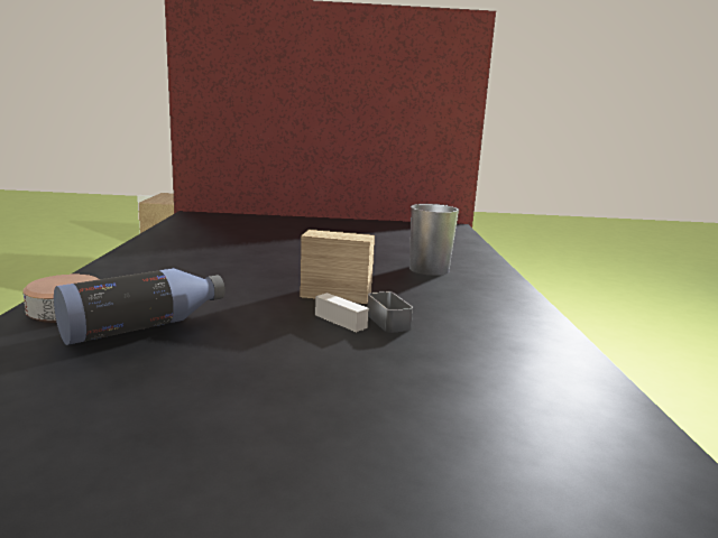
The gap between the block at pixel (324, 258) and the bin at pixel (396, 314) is 35 mm.
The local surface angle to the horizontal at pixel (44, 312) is 90 deg.
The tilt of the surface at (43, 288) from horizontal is 1 deg.
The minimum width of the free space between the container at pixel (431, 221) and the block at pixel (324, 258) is 141 mm.
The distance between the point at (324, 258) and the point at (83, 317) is 302 mm.
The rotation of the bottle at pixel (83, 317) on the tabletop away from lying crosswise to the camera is 41 deg.
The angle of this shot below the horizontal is 16 deg.
